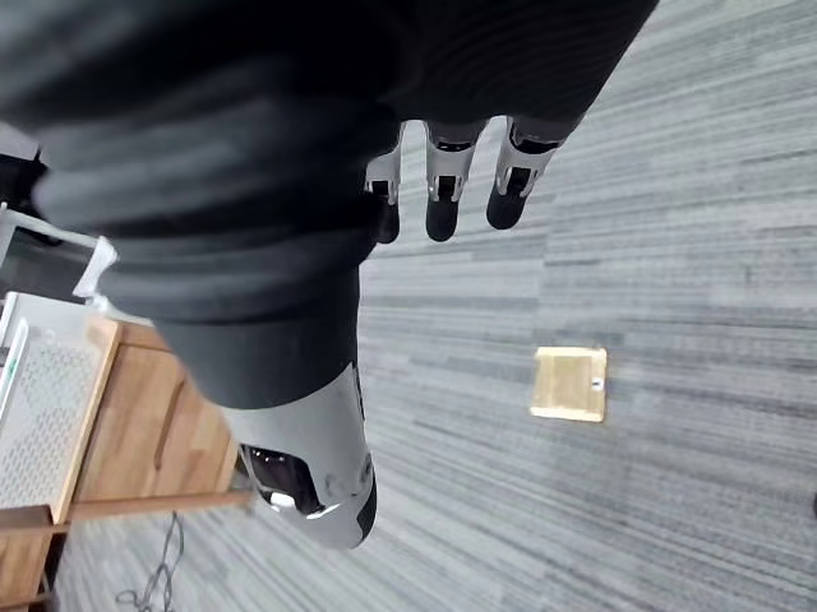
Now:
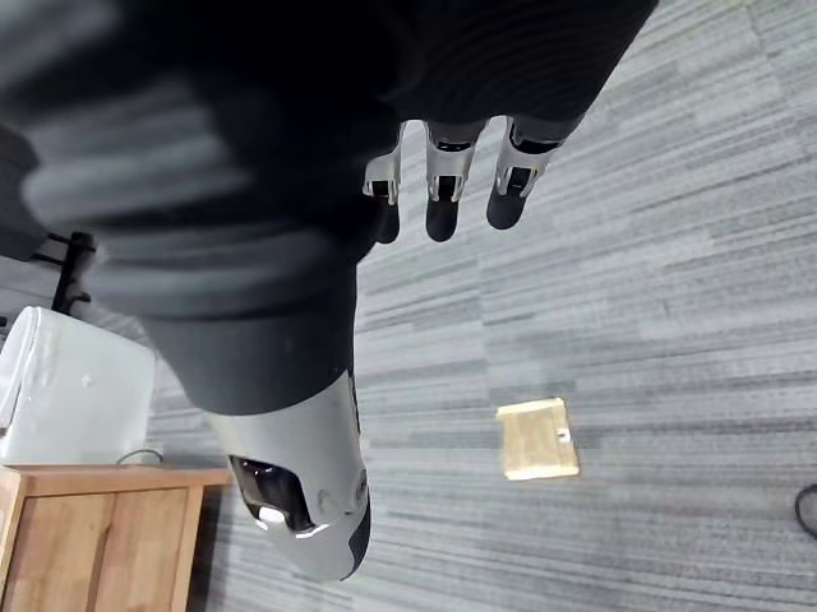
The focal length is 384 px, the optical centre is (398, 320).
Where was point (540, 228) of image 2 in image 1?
[634, 168]
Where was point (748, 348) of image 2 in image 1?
out of view
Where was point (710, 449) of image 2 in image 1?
[746, 425]
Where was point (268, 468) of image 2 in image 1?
on the gripper
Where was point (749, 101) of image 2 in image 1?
out of view
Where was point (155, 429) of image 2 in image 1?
hidden
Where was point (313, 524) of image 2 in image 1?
on the gripper
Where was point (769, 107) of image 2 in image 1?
out of view
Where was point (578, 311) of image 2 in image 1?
[648, 264]
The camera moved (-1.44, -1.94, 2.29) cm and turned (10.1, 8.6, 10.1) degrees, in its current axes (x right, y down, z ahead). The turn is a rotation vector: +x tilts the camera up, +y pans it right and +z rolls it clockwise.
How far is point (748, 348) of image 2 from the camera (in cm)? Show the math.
Match in image 1: out of view, so can't triangulate
Depth ~ 50.1 cm
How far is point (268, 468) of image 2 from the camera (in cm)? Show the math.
Match in image 1: it moves with the camera, so can't triangulate
Depth ~ 6.9 cm
